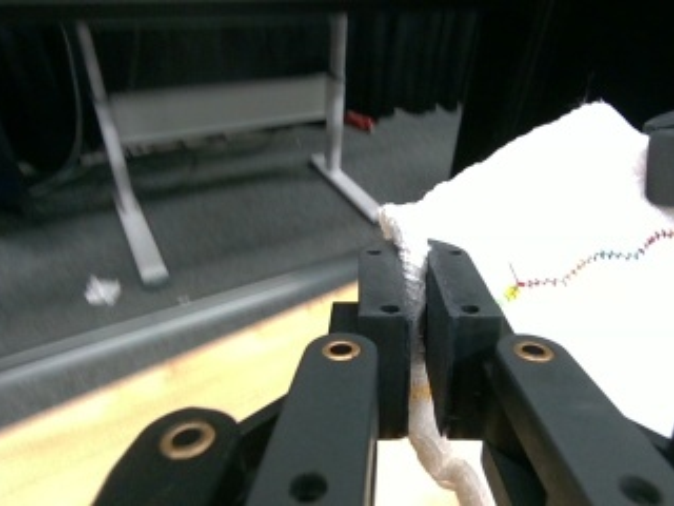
Hey, which is nearer the camera, point [17, 298] or point [129, 142]?
A. point [129, 142]
B. point [17, 298]
=> B. point [17, 298]
How far is it from point [17, 298] over to point [129, 142]?
A. 0.5 meters
B. 0.2 meters
C. 0.3 meters
=> A. 0.5 meters
depth check: point [258, 239] beyond point [232, 171]?
A. No
B. Yes
=> A. No
What's the camera's distance to point [165, 43]?
A. 0.9 meters
B. 1.6 meters
C. 2.9 meters
=> B. 1.6 meters
Which lies at the greater depth: point [329, 184] or point [95, 353]?
A. point [329, 184]
B. point [95, 353]
=> A. point [329, 184]
Find the distance between point [232, 171] and point [258, 239].
A. 0.9 meters
B. 1.7 meters
C. 0.4 meters
=> C. 0.4 meters
